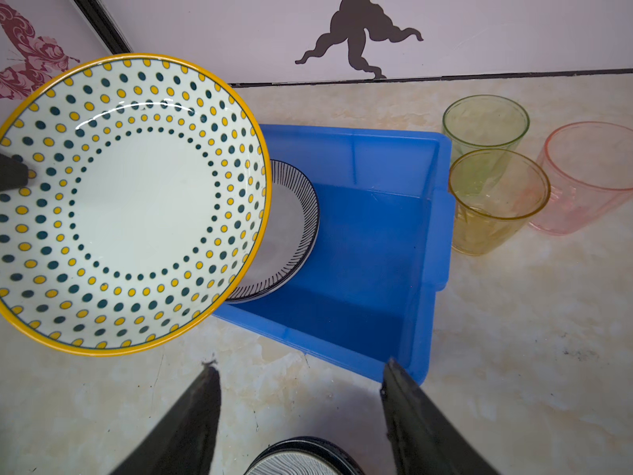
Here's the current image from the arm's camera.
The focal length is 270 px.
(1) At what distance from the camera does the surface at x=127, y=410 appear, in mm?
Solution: 308 mm
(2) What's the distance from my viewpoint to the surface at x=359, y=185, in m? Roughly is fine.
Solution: 0.39 m
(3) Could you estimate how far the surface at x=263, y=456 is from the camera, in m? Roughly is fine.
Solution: 0.20 m
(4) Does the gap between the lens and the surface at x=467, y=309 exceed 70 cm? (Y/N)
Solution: N
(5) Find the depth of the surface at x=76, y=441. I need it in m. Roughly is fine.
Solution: 0.30 m
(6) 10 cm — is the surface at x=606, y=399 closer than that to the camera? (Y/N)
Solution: N
